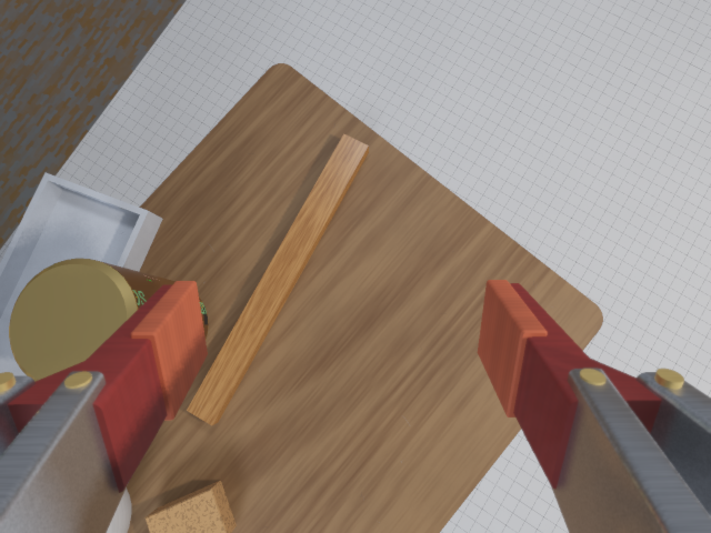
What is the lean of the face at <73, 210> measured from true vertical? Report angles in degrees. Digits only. 90
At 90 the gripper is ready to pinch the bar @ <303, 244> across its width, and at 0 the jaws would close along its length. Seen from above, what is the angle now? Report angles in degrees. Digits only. 61
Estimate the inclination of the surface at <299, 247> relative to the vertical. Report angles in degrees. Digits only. 90
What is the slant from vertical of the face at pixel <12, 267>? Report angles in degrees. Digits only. 1
